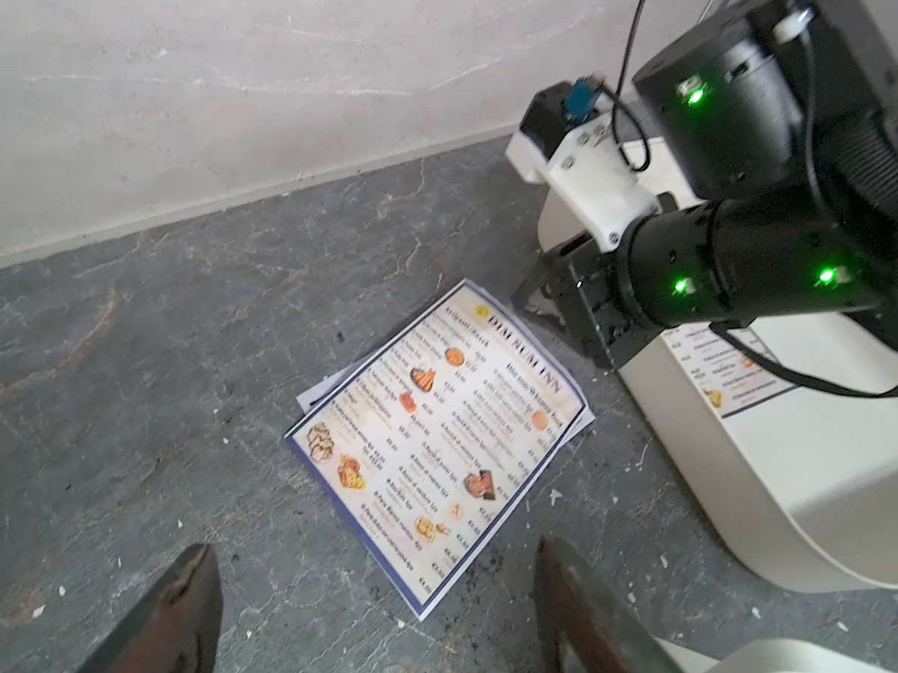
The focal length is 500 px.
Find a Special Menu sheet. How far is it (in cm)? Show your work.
Pixel: (434, 436)
Endpoints: (353, 524), (544, 349)
Apparent span = √((544 - 353)² + (524 - 349)²) = 259 px
True span ≈ 21.1 cm
Depth = focal length · true span / apparent span = 500 · 21.1 / 259 = 40.7 cm
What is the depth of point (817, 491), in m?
0.388
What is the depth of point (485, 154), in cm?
58.6
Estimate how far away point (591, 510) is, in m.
0.365
